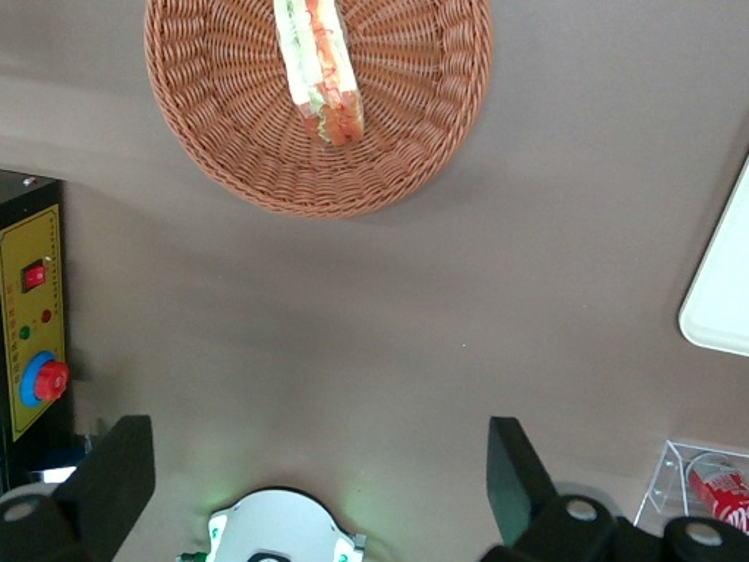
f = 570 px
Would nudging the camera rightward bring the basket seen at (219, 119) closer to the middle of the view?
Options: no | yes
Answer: no
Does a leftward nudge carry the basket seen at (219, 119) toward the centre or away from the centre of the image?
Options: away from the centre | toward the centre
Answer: away from the centre
